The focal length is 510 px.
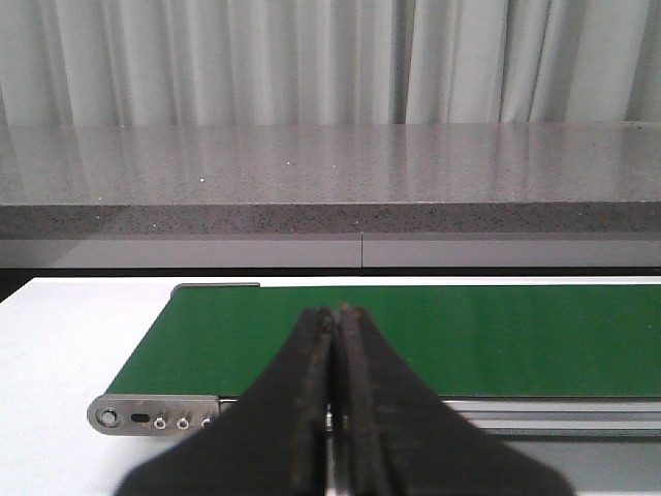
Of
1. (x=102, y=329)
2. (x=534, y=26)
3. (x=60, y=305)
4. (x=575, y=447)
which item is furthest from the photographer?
(x=534, y=26)

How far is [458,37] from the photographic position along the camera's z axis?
1.116 metres

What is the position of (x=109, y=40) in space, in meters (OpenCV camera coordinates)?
(-0.484, -0.403, 1.116)

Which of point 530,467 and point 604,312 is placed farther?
point 604,312

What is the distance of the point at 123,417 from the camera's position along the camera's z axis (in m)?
0.312

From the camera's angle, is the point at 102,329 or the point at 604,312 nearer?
the point at 604,312

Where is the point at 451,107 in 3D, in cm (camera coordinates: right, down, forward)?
(27.8, -27.0, 117.2)

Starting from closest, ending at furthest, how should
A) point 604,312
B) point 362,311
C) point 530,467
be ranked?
1. point 530,467
2. point 362,311
3. point 604,312

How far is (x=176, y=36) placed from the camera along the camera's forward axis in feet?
3.626

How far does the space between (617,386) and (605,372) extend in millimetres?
15

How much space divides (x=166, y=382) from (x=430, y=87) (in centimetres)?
99.6

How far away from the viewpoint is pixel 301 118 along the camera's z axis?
118.6 cm

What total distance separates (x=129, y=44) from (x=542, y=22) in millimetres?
890

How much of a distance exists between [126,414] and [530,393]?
0.804 feet

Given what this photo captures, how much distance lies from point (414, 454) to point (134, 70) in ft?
3.955

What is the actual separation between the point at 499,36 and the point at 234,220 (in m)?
0.794

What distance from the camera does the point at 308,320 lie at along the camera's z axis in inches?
4.31

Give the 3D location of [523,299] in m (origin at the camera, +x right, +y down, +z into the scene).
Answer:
(0.159, 0.061, 0.423)

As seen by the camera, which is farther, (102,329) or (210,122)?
(210,122)

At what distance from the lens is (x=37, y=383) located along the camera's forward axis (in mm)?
440

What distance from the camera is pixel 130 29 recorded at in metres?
1.092

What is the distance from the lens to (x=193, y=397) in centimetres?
31.0

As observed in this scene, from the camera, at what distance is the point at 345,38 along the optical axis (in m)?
1.126
